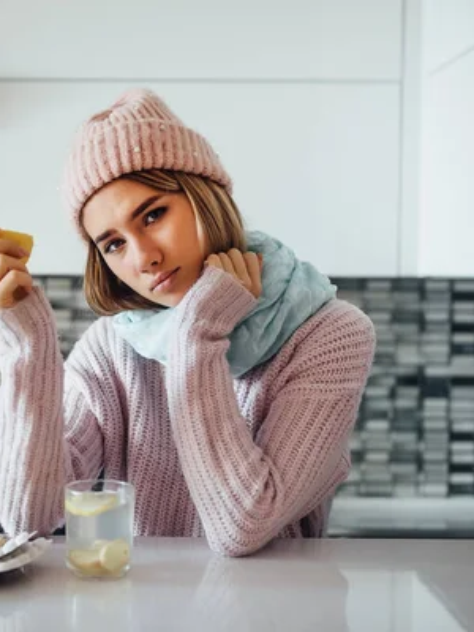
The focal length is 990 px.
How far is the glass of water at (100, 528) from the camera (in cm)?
112.5
